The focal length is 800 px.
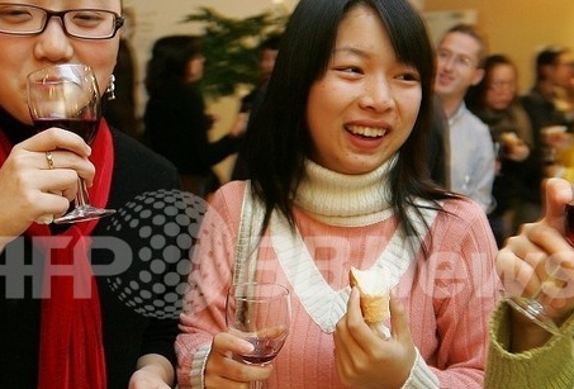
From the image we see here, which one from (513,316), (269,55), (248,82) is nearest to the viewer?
(513,316)

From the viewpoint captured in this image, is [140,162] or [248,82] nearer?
[140,162]

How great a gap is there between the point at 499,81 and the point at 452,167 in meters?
1.34

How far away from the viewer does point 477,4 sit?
8621mm

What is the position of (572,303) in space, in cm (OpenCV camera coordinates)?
(36, 14, 100)

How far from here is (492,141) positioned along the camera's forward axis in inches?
166

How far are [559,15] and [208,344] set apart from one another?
287 inches

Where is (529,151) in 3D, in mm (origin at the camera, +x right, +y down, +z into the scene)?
(1401, -243, 4694)

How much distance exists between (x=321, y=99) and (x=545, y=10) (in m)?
7.14

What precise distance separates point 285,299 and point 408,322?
0.78 ft

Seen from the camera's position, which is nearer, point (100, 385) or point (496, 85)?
point (100, 385)

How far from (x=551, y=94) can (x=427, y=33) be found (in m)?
4.85

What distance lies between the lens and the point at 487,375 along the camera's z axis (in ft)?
3.50

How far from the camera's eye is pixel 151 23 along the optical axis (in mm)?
7170

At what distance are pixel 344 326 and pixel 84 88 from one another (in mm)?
504

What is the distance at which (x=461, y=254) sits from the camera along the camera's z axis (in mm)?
1396

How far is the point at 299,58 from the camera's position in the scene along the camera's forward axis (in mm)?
1414

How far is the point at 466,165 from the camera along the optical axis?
12.0 ft

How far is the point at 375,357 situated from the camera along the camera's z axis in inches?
45.4

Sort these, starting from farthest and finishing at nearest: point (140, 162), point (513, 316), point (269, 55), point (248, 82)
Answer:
point (248, 82)
point (269, 55)
point (140, 162)
point (513, 316)

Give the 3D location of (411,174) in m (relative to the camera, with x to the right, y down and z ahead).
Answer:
(0.23, -0.04, 1.47)

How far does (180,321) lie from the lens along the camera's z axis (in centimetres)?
142
